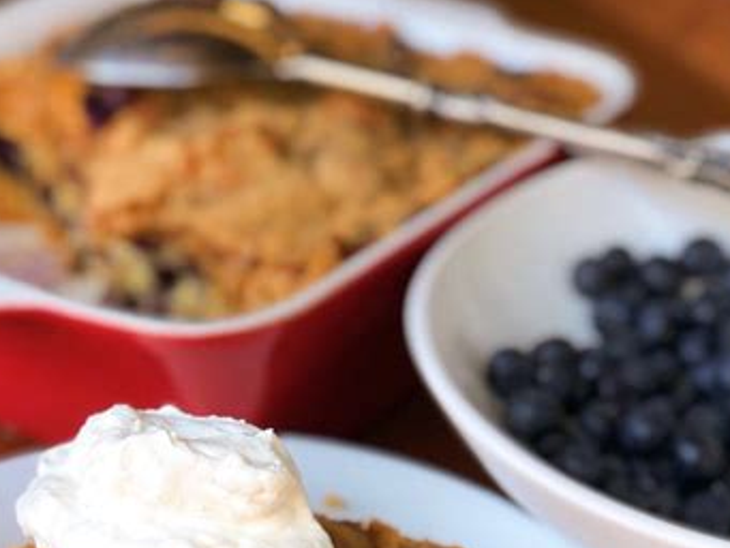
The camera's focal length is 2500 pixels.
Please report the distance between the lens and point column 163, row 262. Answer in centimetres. 65.2 centimetres.
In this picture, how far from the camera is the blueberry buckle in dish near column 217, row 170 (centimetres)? 64.4 centimetres.
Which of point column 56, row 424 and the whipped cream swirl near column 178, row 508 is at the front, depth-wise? The whipped cream swirl near column 178, row 508.
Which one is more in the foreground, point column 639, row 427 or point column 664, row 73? Point column 639, row 427.
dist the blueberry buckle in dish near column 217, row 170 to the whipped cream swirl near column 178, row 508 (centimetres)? 20.3 centimetres.
